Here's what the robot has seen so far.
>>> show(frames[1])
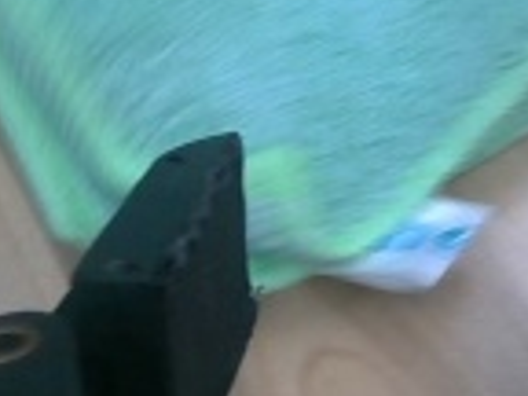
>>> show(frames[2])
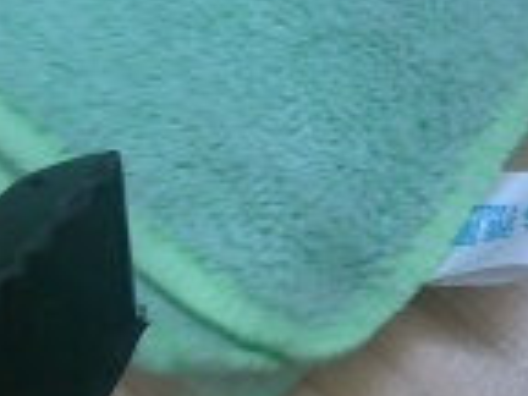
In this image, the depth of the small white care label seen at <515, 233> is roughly 11.0 cm.
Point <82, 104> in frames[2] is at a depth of 13.4 cm.
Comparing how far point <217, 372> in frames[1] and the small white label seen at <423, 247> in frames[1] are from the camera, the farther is the small white label seen at <423, 247> in frames[1].
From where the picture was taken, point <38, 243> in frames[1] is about 17.1 cm away.
